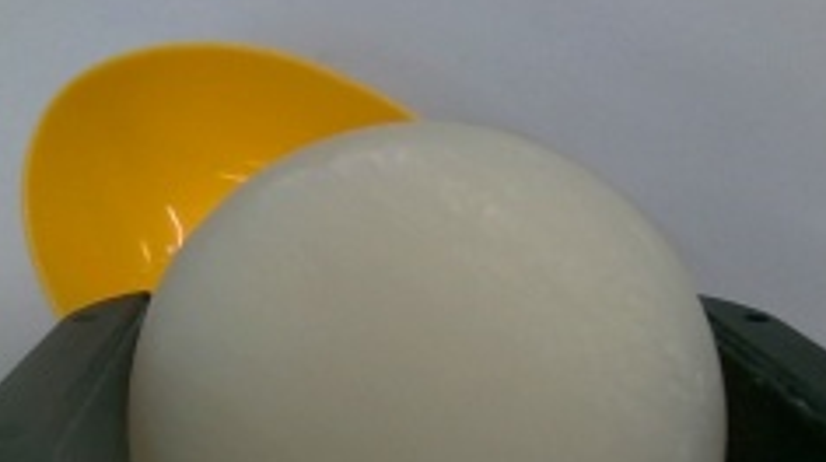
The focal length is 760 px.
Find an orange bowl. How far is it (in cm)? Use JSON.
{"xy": [183, 173], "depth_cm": 17.2}
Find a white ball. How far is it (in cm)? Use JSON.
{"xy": [428, 414], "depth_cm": 7.5}
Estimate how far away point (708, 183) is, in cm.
19.0
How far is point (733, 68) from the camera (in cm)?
19.7
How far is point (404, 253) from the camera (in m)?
0.08
